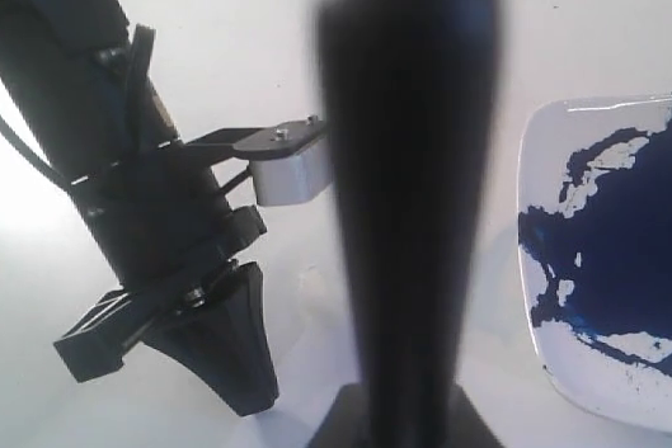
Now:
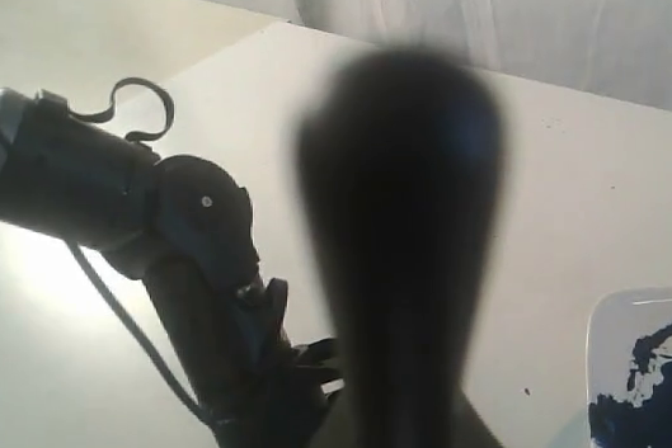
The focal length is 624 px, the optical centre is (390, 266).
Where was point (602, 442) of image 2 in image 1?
[530, 249]
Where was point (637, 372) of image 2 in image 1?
[570, 184]
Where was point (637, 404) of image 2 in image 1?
[568, 214]
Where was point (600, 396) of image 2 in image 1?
[530, 207]
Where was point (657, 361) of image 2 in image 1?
[592, 173]
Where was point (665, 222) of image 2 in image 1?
[608, 40]
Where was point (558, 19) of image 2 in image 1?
out of view
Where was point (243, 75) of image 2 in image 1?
out of view
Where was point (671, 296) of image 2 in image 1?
[610, 107]
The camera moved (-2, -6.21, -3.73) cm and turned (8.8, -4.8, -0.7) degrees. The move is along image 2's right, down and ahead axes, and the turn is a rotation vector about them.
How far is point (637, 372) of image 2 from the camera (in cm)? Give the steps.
In image 1: (570, 184)
Lens distortion: small
Corrected for the turn = (570, 184) rotated by (-8.8, 4.8, 0.7) degrees = (627, 282)
Disparity in y = 282 - 372 = -90 px
Pixels from centre = 282 - 266 = 16 px
Depth = (focal length · move down - pixels from centre · move ahead) / disparity = (624 · (-6.21) - 16 · (-3.73)) / (-90) = (-3875.04 - (-59.68)) / (-90) = -3815.36 / (-90) = 42.4 cm
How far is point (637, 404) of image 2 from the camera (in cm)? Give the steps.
In image 1: (568, 214)
Lens distortion: small
Corrected for the turn = (568, 214) rotated by (-8.8, 4.8, 0.7) degrees = (626, 313)
Disparity in y = 313 - 404 = -91 px
Pixels from centre = 313 - 266 = 47 px
Depth = (focal length · move down - pixels from centre · move ahead) / disparity = (624 · (-6.21) - 47 · (-3.73)) / (-91) = (-3875.04 - (-175.31)) / (-91) = -3699.73 / (-91) = 40.7 cm
